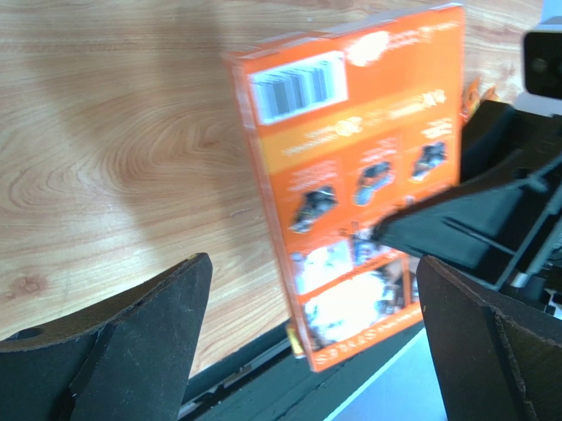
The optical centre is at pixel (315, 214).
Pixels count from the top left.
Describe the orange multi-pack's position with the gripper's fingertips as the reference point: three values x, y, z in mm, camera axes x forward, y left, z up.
(-4, -13, 66)
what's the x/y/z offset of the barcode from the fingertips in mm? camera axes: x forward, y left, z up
(-13, 5, 65)
